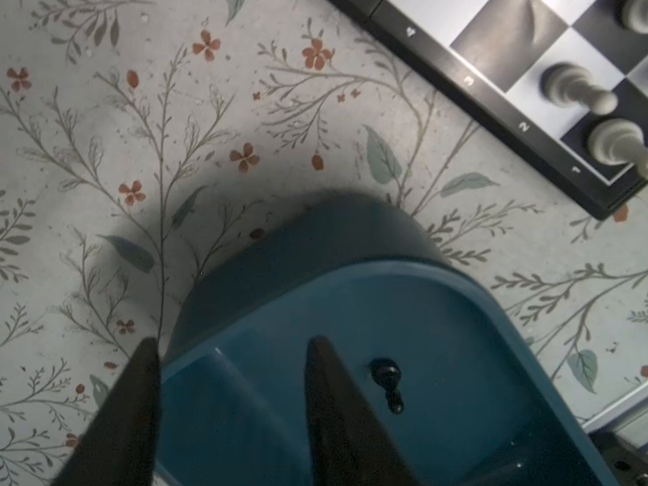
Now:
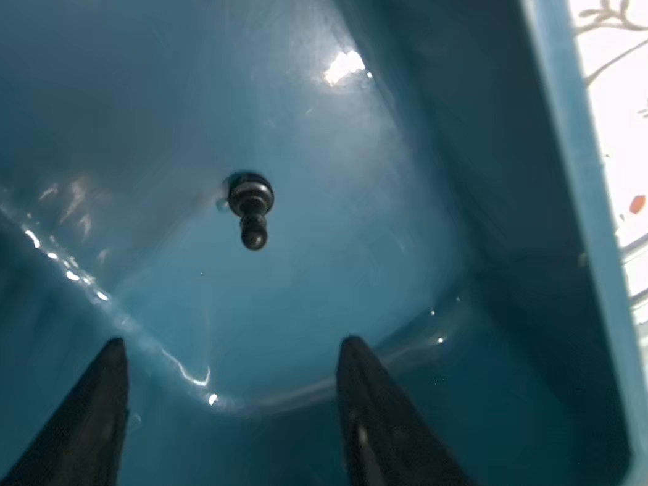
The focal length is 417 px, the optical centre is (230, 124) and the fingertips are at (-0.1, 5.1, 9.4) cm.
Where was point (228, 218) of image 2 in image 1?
[373, 384]
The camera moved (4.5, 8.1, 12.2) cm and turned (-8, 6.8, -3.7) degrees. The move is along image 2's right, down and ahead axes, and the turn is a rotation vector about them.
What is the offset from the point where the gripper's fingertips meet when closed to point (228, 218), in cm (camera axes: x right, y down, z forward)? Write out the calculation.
Match in image 1: (373, 384)
Lens distortion: small, but non-square pixels can throw off triangulation
Depth by eye ~ 15.2 cm
Right of the camera ~ -0.1 cm
Down from the camera ~ 3.2 cm
Offset = (right, down, depth) - fingertips = (-0.1, 3.2, 15.2) - (-0.1, 5.1, 9.4) = (0.0, -1.9, 5.8) cm
Between the fingers? no
